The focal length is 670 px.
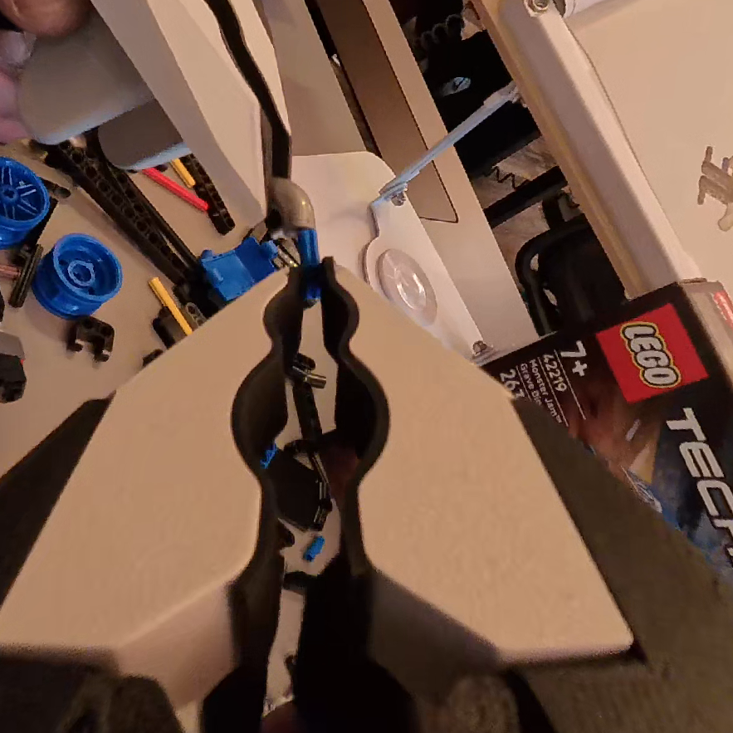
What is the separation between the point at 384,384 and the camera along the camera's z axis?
0.323 feet

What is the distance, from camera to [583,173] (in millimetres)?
353

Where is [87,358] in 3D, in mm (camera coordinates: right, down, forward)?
(-117, -4, 269)

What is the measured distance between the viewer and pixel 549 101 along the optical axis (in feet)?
1.146

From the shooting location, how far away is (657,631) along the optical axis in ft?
0.228

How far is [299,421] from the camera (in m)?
0.351

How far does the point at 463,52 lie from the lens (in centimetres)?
230.9

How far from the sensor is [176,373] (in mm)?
97

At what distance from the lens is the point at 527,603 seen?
0.231 ft

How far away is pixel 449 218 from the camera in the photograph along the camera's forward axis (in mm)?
601
